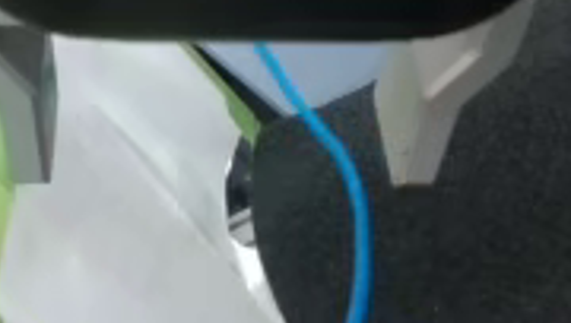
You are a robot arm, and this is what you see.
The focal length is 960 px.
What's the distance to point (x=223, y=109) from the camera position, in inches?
about 36.0 in
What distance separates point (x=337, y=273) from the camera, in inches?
about 32.0 in
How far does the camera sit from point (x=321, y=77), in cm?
about 107.0 cm
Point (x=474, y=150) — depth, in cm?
about 79.4 cm
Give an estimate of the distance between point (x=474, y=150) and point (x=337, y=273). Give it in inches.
about 5.8 in
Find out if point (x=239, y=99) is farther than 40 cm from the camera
yes
